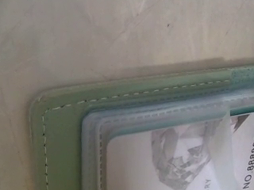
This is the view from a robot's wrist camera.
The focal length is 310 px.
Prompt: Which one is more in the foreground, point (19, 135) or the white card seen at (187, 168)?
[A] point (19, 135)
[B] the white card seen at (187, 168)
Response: [A] point (19, 135)

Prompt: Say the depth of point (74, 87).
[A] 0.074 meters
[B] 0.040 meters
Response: [A] 0.074 meters

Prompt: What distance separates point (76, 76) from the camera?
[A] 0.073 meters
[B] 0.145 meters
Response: [A] 0.073 meters

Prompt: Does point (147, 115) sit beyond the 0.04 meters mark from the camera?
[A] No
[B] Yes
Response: [B] Yes

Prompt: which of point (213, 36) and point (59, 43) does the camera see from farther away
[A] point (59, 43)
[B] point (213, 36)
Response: [B] point (213, 36)

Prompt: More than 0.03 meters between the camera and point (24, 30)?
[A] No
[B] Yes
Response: [B] Yes

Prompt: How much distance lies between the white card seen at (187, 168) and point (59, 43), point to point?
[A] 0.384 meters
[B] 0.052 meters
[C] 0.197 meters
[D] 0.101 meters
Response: [B] 0.052 meters

